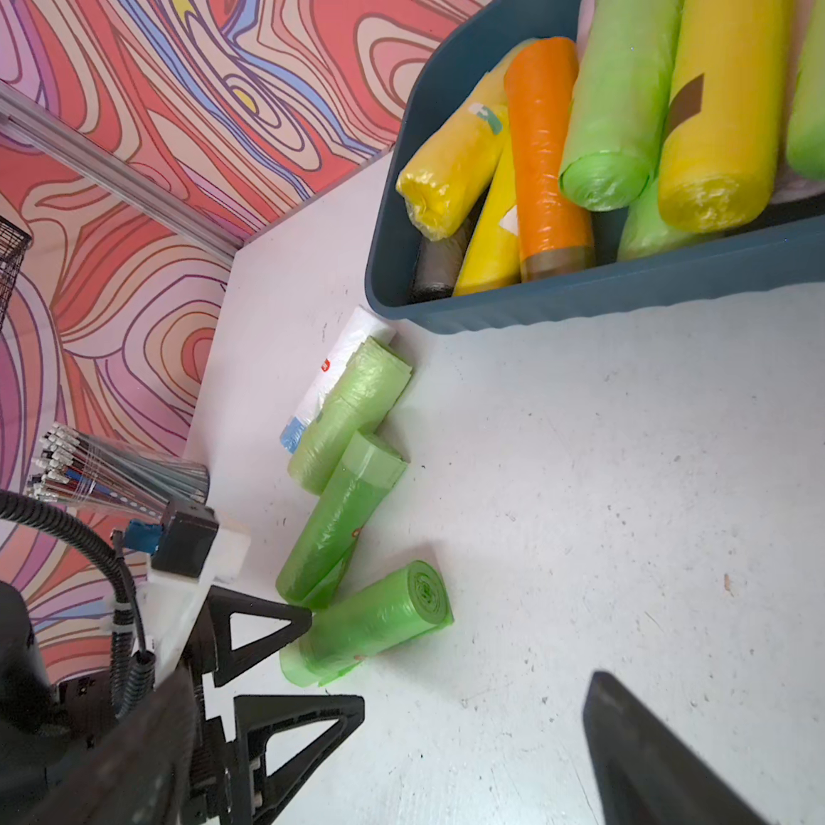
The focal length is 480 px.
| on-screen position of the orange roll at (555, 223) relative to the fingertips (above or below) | above |
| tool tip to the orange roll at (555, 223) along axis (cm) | 25.7 |
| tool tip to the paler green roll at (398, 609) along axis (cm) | 17.5 |
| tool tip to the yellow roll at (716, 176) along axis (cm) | 17.1 |
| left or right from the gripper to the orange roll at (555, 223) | right |
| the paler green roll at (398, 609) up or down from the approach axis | down |
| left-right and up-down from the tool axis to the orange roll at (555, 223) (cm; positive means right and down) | (+10.2, -6.0) |
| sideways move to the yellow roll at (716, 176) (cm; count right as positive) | +14.2 |
